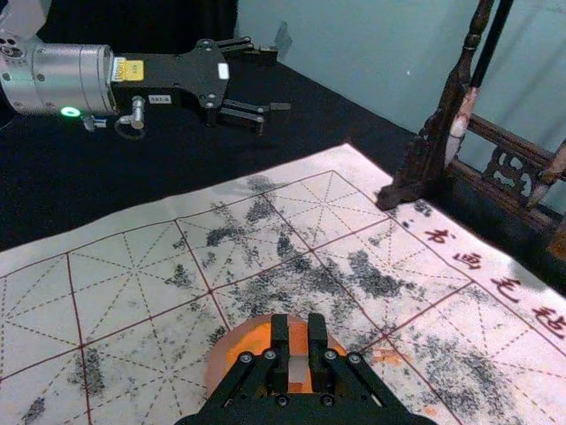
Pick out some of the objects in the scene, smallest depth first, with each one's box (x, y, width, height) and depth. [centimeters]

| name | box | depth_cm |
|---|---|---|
| calligraphy brush | [527, 140, 39, 69] | 24.1 |
| white calligraphy practice mat | [0, 145, 566, 280] | 26.5 |
| calligraphy brush | [445, 0, 69, 166] | 29.7 |
| dark wooden brush stand | [377, 0, 189, 260] | 31.3 |

